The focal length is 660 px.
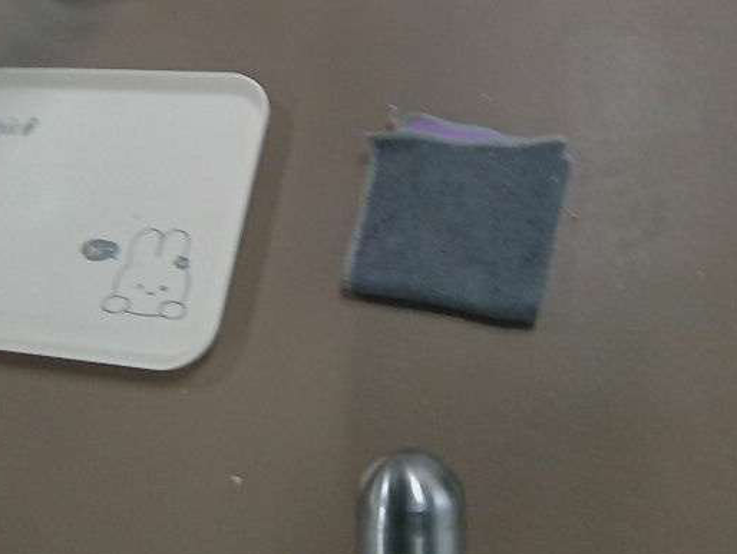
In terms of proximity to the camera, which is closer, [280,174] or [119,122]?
[280,174]

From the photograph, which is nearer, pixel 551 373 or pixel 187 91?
pixel 551 373

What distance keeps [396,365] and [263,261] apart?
11.3cm

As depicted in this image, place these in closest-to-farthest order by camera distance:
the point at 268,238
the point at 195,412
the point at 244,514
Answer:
1. the point at 244,514
2. the point at 195,412
3. the point at 268,238

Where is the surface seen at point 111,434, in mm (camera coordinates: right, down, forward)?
(-161, 98, 411)

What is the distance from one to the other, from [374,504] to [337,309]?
0.282 m

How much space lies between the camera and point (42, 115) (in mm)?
506

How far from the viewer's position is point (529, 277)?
39.8cm

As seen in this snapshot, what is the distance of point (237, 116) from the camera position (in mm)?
477

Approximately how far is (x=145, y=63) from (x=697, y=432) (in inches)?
17.84

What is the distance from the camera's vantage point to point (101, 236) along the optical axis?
0.461 metres

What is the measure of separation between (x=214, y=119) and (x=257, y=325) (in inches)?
6.36

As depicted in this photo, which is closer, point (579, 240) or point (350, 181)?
point (579, 240)

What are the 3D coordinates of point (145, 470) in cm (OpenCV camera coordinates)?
(-13.5, 11.7, 40.0)

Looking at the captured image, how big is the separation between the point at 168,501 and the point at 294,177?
0.222 metres

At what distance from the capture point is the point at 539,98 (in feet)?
1.470

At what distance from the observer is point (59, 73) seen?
1.683ft

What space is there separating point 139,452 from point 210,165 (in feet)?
0.653

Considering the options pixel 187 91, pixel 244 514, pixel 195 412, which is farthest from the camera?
pixel 187 91

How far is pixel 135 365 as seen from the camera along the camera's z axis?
415 mm

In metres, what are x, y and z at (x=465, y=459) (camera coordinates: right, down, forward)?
(0.054, 0.103, 0.376)

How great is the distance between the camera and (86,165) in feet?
1.587

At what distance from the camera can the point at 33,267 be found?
460 mm
